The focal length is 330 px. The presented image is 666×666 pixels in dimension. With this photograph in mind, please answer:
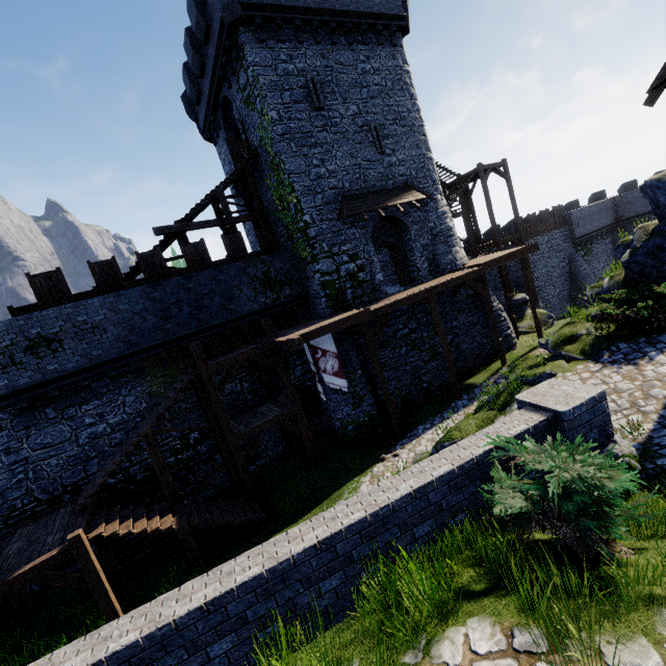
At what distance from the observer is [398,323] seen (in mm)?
18172

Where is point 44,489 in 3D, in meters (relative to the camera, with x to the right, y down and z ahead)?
(-11.27, 6.11, 12.99)

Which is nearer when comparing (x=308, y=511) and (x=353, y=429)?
(x=308, y=511)

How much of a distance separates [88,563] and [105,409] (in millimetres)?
6438

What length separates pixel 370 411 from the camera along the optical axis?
53.0ft

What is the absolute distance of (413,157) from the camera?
1944 cm

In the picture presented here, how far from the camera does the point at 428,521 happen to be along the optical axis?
16.1ft

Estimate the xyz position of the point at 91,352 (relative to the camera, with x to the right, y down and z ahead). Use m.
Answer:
(-9.82, 0.78, 13.52)

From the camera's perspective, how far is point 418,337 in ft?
60.8

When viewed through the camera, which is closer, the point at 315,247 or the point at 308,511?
the point at 308,511

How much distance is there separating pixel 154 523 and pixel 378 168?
1891cm

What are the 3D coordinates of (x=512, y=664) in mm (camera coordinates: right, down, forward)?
(1360, 2512, 2523)

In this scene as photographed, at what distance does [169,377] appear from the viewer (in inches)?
606

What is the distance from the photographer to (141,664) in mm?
3873

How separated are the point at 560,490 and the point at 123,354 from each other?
15459 millimetres

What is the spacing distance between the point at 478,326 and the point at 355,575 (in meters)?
18.2

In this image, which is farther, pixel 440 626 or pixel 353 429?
pixel 353 429

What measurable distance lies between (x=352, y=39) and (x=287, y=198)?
933cm

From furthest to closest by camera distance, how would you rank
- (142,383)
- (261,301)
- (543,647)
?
(261,301)
(142,383)
(543,647)

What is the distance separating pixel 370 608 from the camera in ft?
11.8

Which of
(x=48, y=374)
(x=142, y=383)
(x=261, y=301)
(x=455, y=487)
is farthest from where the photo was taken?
(x=261, y=301)

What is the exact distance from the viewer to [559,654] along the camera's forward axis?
2484 mm

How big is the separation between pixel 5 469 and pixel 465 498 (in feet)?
53.3
